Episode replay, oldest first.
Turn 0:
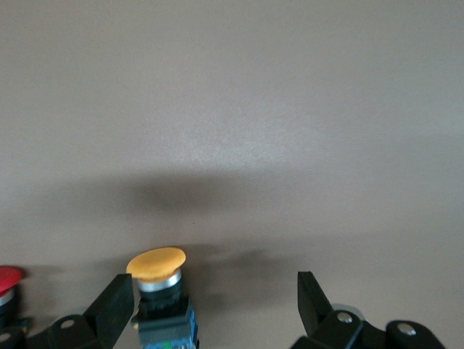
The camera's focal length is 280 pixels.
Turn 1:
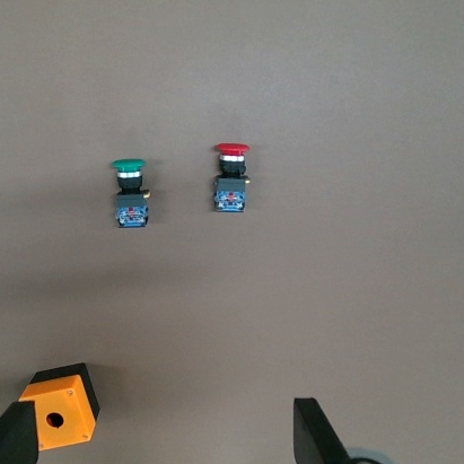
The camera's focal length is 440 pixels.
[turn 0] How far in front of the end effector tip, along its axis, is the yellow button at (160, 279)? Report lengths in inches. 0.9 inches.
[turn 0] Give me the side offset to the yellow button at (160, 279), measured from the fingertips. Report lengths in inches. Left: 1.5 inches.
